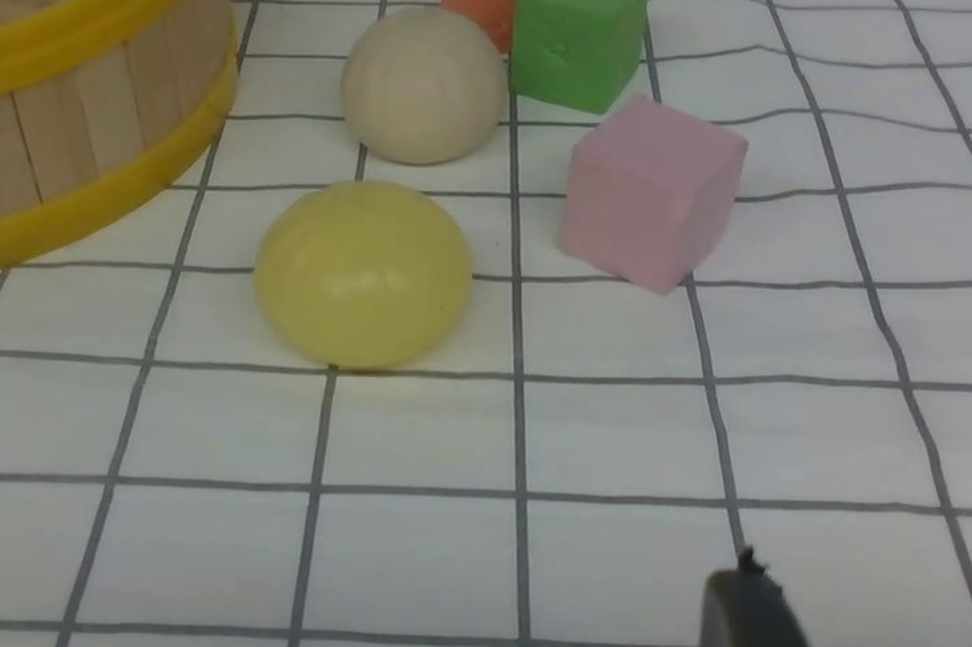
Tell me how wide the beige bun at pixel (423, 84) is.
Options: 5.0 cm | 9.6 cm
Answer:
5.0 cm
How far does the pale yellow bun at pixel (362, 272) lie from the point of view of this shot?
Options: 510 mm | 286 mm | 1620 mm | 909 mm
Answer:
286 mm
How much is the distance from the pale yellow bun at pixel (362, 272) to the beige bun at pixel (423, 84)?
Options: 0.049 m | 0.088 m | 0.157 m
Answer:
0.088 m
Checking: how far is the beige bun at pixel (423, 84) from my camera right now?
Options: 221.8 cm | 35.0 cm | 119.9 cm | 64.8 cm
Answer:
35.0 cm
